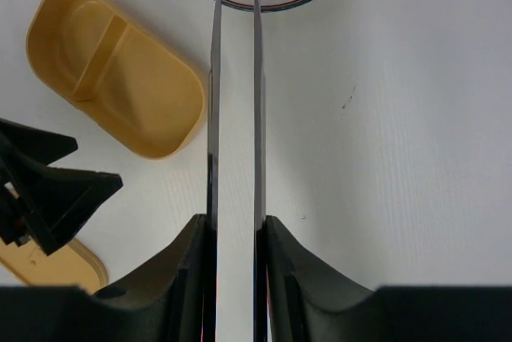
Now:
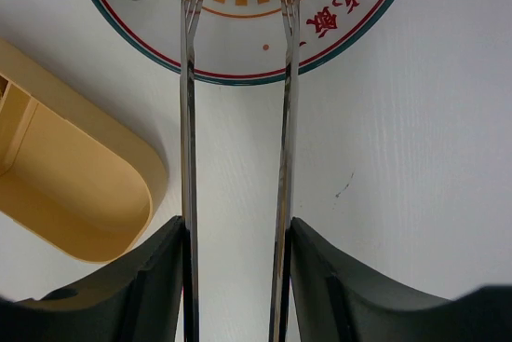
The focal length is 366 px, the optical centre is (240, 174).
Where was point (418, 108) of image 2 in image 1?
[398, 31]
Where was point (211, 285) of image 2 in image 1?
[243, 200]
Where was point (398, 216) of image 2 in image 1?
[393, 123]
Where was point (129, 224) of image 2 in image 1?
[181, 138]
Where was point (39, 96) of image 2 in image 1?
[132, 21]
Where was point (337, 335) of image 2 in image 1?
on the gripper
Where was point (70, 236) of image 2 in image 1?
[136, 143]
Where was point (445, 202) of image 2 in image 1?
[428, 108]
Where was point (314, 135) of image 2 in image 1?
[323, 57]
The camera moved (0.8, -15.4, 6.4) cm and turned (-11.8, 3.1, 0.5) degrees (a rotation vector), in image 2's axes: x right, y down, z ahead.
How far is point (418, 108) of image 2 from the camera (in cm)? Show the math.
In image 1: (398, 31)
Lens distortion: small
With the camera's turn undone = (398, 31) rotated by (11.8, -3.1, -0.5) degrees = (389, -62)
Shift in y = -62 - 108 = -170 px
Pixels from centre = -62 - 174 = -236 px
Depth = (focal length * move down - pixels from centre * move ahead) / shift = (366 * (-15.4) - (-236) * 6.4) / (-170) = (-5636.4 - (-1510.4)) / (-170) = -4126 / (-170) = 24.3 cm
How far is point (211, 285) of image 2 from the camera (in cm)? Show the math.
In image 1: (243, 200)
Lens distortion: small
With the camera's turn undone = (243, 200) rotated by (11.8, -3.1, -0.5) degrees = (223, 124)
Shift in y = 124 - 285 = -161 px
Pixels from centre = 124 - 174 = -50 px
Depth = (focal length * move down - pixels from centre * move ahead) / shift = (366 * (-15.4) - (-50) * 6.4) / (-161) = (-5636.4 - (-320)) / (-161) = -5316.4 / (-161) = 33.0 cm
